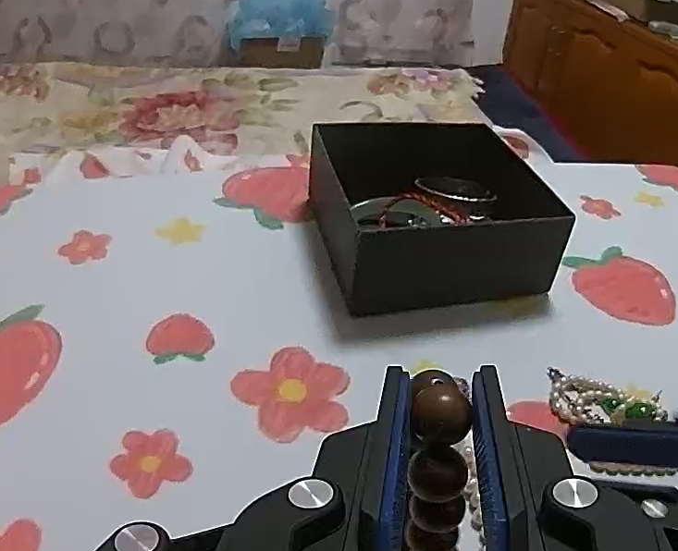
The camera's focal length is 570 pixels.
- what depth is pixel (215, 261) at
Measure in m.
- Somewhere near 0.341 m.
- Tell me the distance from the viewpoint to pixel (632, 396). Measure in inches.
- I'd say 10.7 in.
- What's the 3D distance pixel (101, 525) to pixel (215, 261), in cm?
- The distance is about 17.8 cm.
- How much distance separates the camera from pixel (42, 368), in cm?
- Roughly 26.2 cm.
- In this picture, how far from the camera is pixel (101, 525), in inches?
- Its depth is about 7.9 in.
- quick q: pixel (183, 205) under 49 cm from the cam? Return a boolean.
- true
